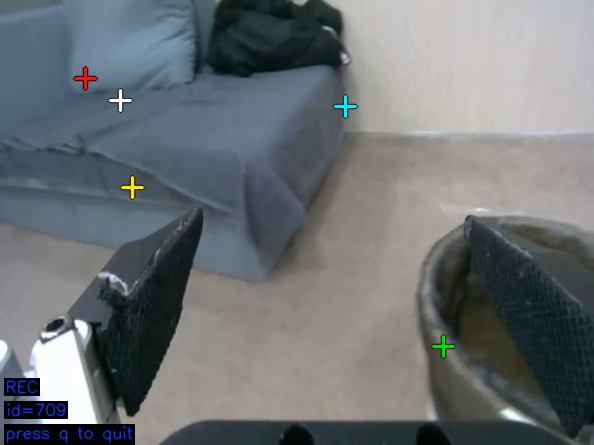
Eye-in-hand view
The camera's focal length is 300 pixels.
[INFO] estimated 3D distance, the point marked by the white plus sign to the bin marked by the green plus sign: 120.5 centimeters
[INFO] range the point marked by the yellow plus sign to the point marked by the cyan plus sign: 85.7 centimeters
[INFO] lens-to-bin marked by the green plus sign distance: 30.0 centimeters
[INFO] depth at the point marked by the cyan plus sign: 127.7 centimeters
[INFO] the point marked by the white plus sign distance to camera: 109.7 centimeters
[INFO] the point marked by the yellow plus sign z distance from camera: 78.5 centimeters
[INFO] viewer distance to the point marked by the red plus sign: 126.2 centimeters
